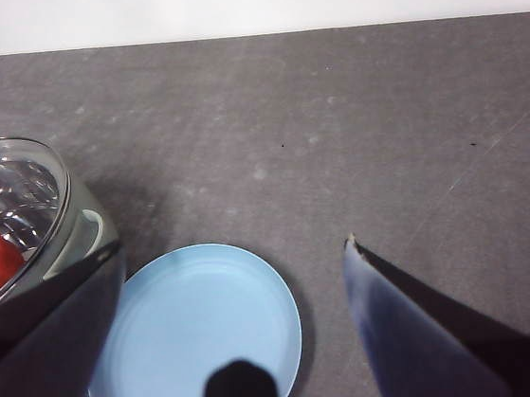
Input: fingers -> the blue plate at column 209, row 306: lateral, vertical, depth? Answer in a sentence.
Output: For the tool tip to get to the blue plate at column 209, row 306, move it 2.5 cm to the left, 21.3 cm down and 23.6 cm forward.
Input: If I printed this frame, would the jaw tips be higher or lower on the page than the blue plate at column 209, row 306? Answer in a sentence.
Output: The jaw tips are higher in the frame.
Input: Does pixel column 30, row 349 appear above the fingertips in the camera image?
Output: No.
